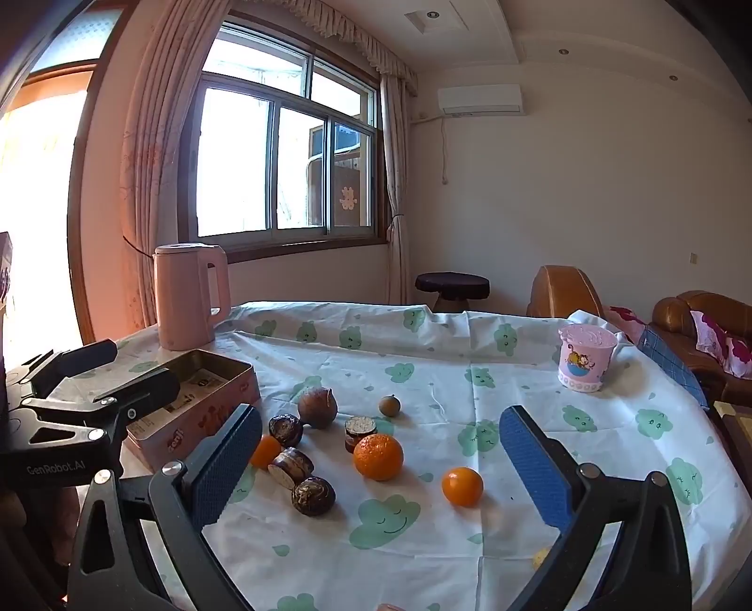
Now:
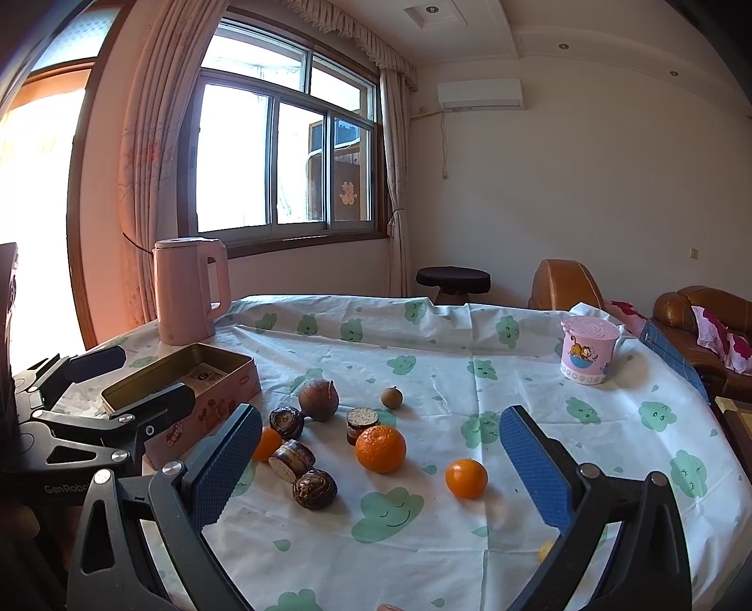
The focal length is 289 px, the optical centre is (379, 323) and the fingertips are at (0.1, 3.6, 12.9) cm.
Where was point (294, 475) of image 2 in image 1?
[293, 482]
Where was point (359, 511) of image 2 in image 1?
[357, 518]
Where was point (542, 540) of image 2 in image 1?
[537, 547]
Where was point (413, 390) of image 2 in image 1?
[411, 398]
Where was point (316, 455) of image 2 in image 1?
[315, 463]
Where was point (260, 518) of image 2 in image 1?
[259, 524]
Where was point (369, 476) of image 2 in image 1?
[366, 483]
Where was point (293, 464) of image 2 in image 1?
[292, 471]
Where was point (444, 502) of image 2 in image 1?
[440, 509]
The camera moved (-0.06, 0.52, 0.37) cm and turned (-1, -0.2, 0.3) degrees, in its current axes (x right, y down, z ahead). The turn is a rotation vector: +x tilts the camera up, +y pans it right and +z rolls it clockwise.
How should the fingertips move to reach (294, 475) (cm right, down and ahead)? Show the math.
Same point in image 1: (293, 482)
Lens distortion: too large to triangulate
Depth ≈ 21.5 cm
Right of the camera ≈ -7.3 cm
Down from the camera ≈ 13.0 cm
From the fingertips = (right, down, depth) − fingertips = (-7.3, 13.0, 21.5) − (0.1, 3.6, 12.9) = (-7.4, 9.4, 8.6) cm
Is that point where the fingertips would close? no
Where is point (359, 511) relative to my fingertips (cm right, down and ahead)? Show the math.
Same point in image 1: (357, 518)
Lens distortion: too large to triangulate
Depth ≈ 19.9 cm
Right of the camera ≈ -1.6 cm
Down from the camera ≈ 15.3 cm
From the fingertips = (right, down, depth) − fingertips = (-1.6, 15.3, 19.9) − (0.1, 3.6, 12.9) = (-1.7, 11.7, 7.0) cm
Is that point where the fingertips would close? no
